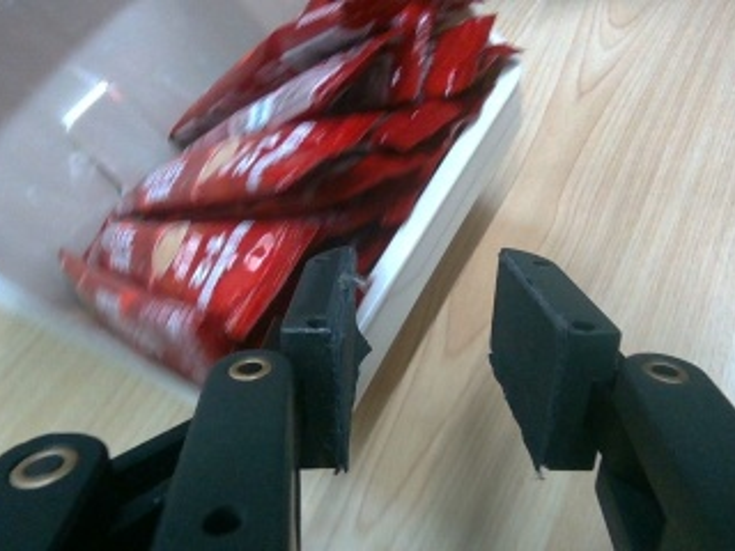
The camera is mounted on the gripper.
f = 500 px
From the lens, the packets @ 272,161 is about 4.7 in away.
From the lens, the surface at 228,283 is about 4.3 in away.
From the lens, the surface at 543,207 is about 7.2 in away.
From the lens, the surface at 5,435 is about 8.9 in away.
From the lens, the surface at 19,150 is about 7.2 in away.
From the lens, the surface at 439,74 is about 5.0 in away.
